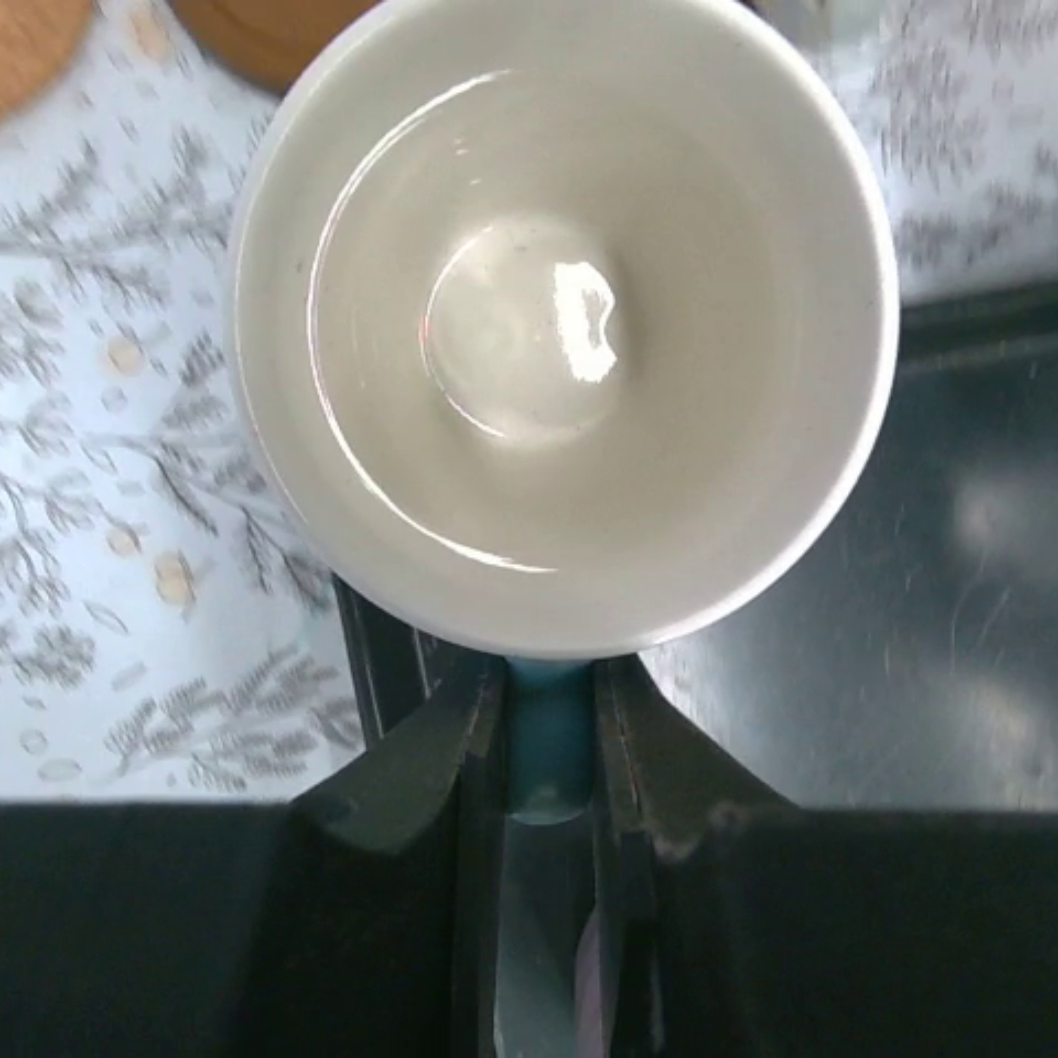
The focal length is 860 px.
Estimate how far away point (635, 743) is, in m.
0.094
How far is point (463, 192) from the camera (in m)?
0.118
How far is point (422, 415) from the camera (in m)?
0.125
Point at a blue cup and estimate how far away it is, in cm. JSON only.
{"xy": [567, 331], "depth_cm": 13.3}
